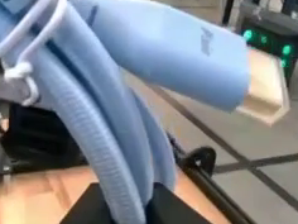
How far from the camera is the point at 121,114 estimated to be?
89 millimetres

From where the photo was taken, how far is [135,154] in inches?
3.61

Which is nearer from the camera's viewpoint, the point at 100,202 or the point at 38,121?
the point at 100,202

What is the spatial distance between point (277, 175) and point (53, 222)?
206.1 centimetres

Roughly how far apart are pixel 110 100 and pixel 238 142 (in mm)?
2706

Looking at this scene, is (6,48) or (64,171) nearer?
(6,48)

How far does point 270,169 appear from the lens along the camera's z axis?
2490mm

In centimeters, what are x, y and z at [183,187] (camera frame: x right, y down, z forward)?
(5.6, 12.8, 70.5)

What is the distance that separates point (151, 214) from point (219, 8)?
509.4cm

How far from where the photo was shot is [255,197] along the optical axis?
2206mm

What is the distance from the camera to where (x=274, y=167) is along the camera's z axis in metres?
2.511

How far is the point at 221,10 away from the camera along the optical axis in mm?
4854

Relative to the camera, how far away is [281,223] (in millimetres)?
2056

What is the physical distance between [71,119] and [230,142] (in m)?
2.687

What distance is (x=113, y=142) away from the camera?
0.086 meters

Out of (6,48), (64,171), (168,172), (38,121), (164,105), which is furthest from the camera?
(164,105)

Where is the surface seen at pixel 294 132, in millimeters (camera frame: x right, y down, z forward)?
(978, 142, 2975)
